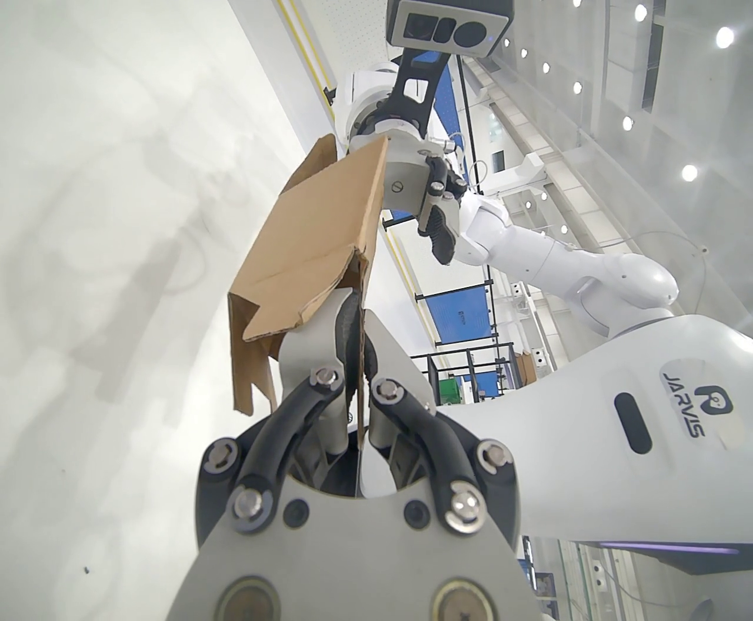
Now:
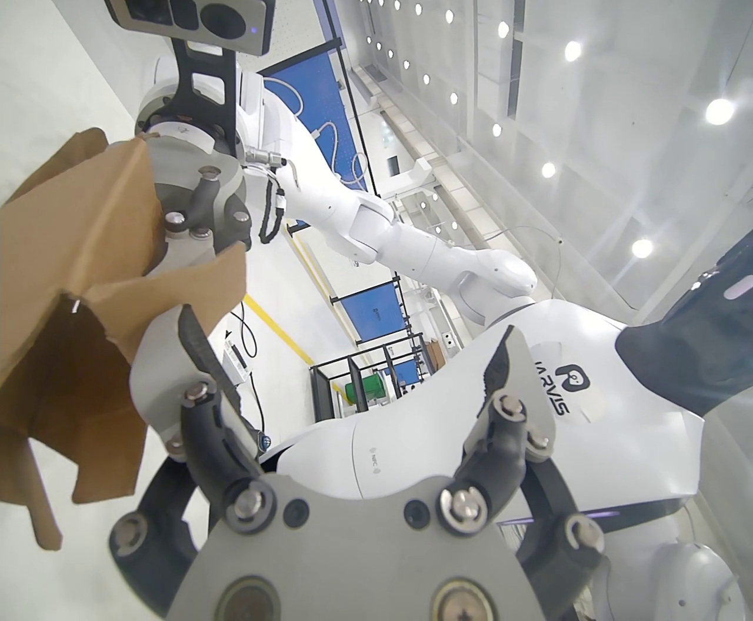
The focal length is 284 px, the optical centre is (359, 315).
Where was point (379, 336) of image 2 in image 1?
[461, 340]
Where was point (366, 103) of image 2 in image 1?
[475, 94]
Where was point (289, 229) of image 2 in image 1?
[384, 223]
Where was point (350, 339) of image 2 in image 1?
[430, 339]
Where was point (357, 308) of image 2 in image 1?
[442, 308]
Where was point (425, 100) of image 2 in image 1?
[543, 90]
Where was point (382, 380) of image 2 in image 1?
[458, 386]
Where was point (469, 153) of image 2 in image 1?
[591, 149]
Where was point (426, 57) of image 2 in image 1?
[547, 44]
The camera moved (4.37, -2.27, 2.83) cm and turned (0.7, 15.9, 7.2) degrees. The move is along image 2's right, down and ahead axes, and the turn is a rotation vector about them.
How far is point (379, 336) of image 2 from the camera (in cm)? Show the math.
In image 1: (461, 340)
Lens distortion: small
Without the rotation = (461, 340) rotated by (-0.7, -15.9, -7.2) degrees = (381, 335)
Disparity in x = 381 - 379 = 2 px, too small to triangulate
Depth by eye: about 431.3 cm
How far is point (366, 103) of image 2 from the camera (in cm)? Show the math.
In image 1: (475, 94)
Lens distortion: too large to triangulate
Depth by eye: about 606.6 cm
